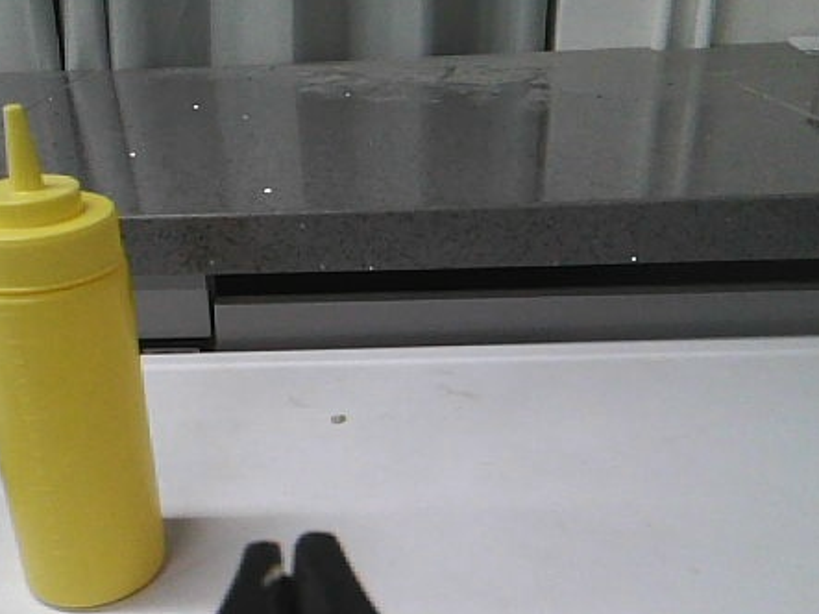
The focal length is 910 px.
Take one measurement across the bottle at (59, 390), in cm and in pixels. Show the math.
Physical size ≈ 20.0 cm
Endpoints: (15, 107), (93, 605)
Size in pixels = √((93 - 15)² + (605 - 107)²) = 504 px
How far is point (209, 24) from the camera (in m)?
1.162
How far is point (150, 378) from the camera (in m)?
0.575
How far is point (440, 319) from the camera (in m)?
0.598
